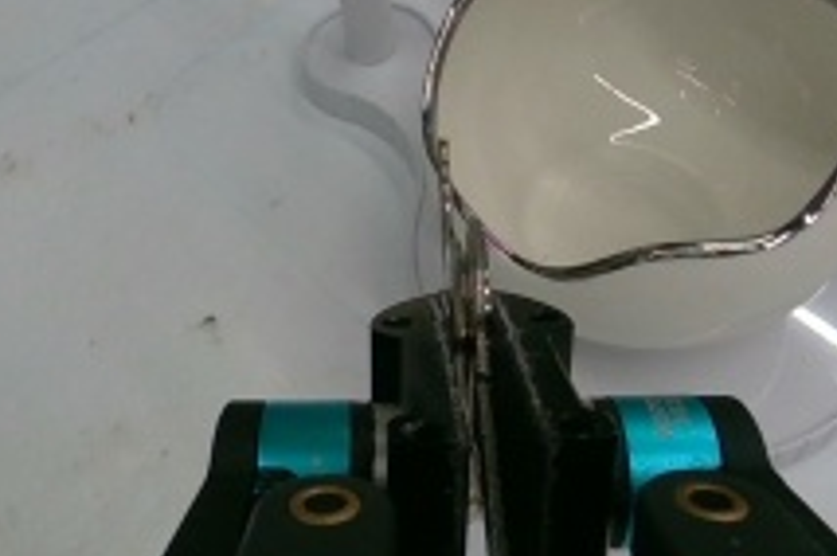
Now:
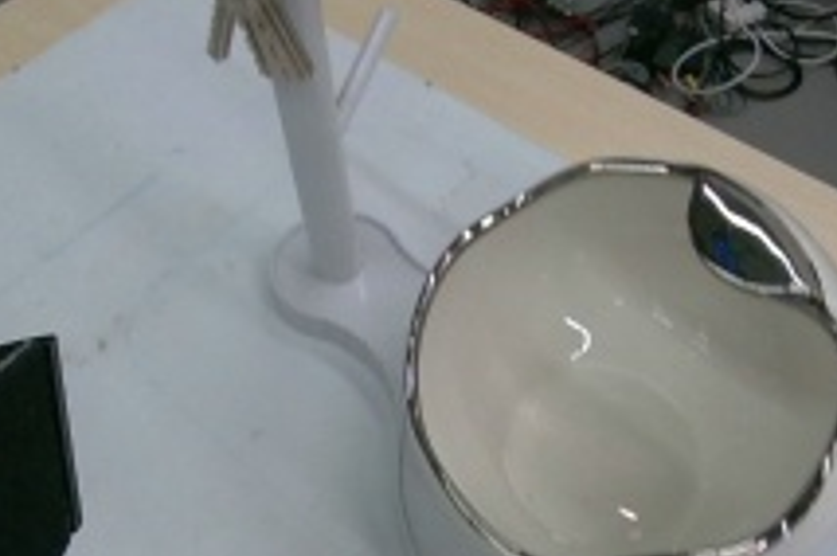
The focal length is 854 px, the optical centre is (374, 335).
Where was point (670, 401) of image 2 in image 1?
[700, 178]
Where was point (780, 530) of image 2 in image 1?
[801, 221]
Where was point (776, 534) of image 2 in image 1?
[797, 225]
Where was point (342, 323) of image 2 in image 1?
[370, 99]
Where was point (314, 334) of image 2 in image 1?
[342, 116]
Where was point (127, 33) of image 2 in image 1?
out of view
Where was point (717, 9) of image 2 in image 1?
out of view
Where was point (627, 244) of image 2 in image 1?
out of view
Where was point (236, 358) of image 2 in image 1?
[262, 135]
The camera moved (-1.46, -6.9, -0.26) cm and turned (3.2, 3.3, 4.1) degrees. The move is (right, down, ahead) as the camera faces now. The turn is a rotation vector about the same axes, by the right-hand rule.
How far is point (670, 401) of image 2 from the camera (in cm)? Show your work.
Match in image 1: (700, 178)
Lens distortion: small
Without the rotation = (700, 178) rotated by (-3.2, -3.3, -4.1) degrees = (632, 209)
Shift in y = 209 - 401 = -192 px
Pixels from centre = 209 - 335 = -126 px
Depth = (focal length * move down - pixels from centre * move ahead) / shift = (854 * (-6.9) - (-126) * (-0.26)) / (-192) = (-5892.6 - 32.76) / (-192) = -5925.36 / (-192) = 30.9 cm
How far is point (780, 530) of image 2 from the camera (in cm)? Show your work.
Match in image 1: (801, 221)
Lens distortion: small
Without the rotation = (801, 221) rotated by (-3.2, -3.3, -4.1) degrees = (731, 244)
Shift in y = 244 - 530 = -286 px
Pixels from centre = 244 - 335 = -91 px
Depth = (focal length * move down - pixels from centre * move ahead) / shift = (854 * (-6.9) - (-91) * (-0.26)) / (-286) = (-5892.6 - 23.66) / (-286) = -5916.26 / (-286) = 20.7 cm
